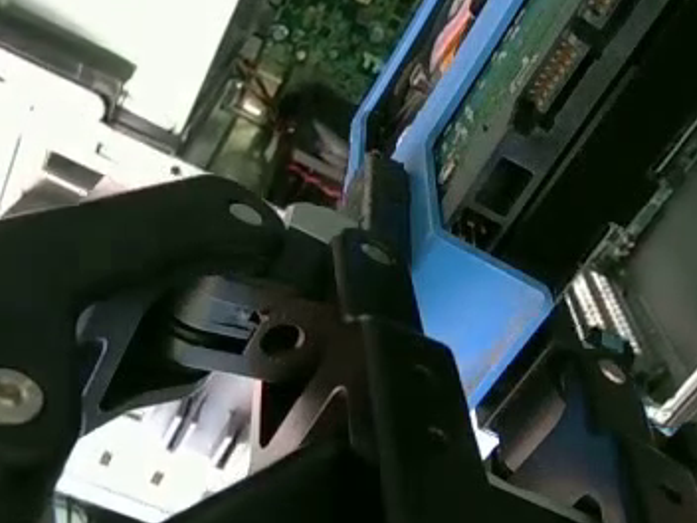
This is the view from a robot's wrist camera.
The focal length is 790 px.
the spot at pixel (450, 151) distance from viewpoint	0.156 m
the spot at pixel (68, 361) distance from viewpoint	0.077 m
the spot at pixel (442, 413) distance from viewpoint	0.087 m
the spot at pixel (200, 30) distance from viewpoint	0.277 m
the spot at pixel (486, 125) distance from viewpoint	0.143 m
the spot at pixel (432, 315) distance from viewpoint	0.137 m
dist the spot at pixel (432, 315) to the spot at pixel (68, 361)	0.073 m
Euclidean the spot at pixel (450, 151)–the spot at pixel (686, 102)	0.046 m
